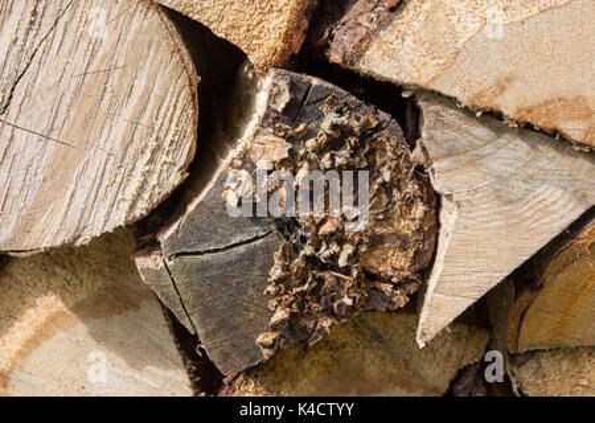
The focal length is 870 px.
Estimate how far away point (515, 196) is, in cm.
38.4
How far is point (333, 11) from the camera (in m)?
0.385
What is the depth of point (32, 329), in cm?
44.6
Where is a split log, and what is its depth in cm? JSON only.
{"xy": [299, 241], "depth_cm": 38.8}
